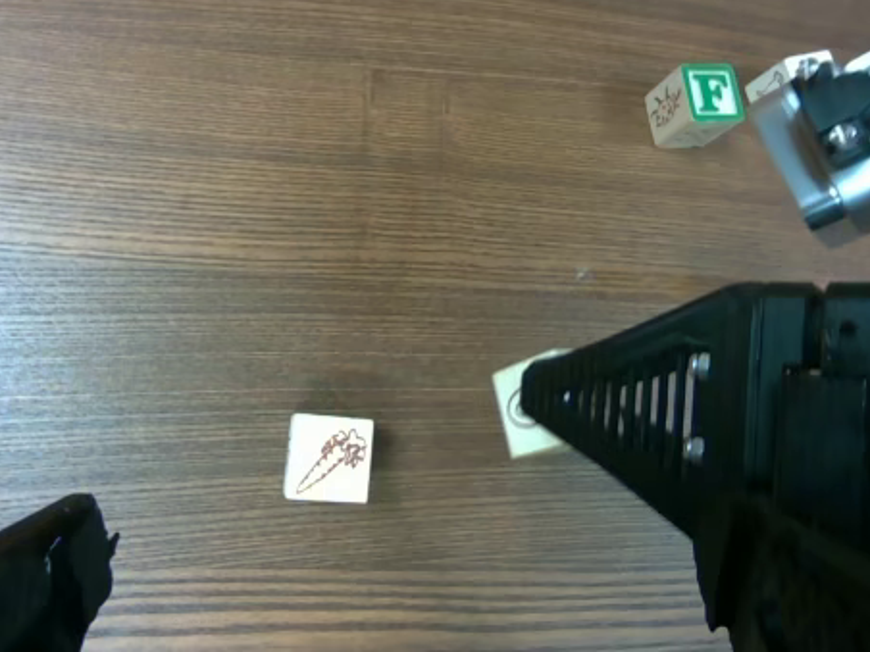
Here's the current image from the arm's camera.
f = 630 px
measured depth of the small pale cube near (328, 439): 22.4 cm
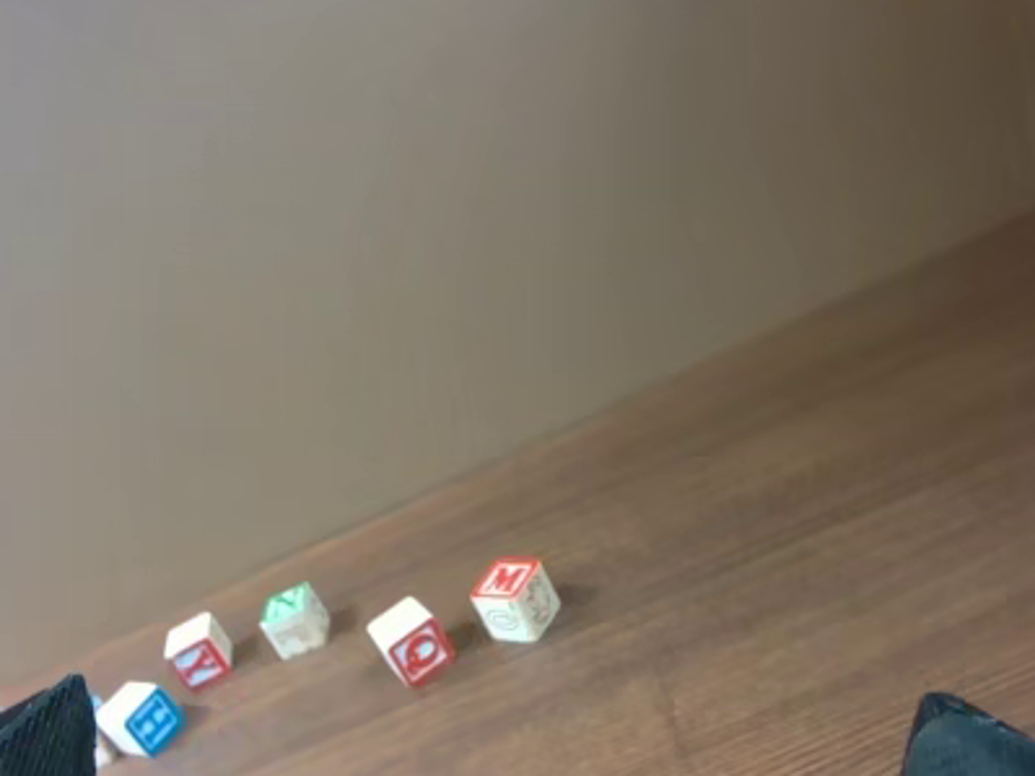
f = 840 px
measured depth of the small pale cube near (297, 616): 49.8 cm
